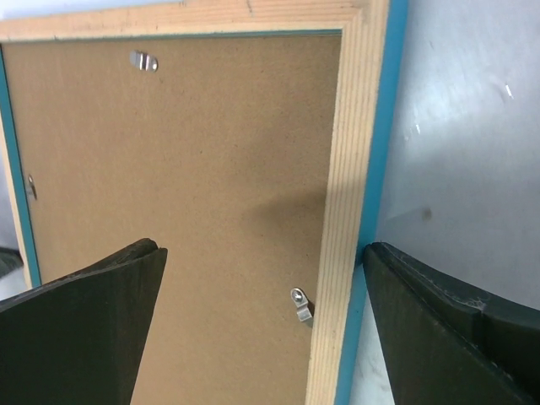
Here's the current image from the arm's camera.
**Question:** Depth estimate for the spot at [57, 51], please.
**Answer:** 25.4 centimeters.

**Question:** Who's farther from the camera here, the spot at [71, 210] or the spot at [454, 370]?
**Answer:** The spot at [71, 210].

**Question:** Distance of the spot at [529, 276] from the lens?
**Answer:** 12.7 centimeters.

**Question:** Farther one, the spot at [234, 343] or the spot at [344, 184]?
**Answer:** The spot at [234, 343].

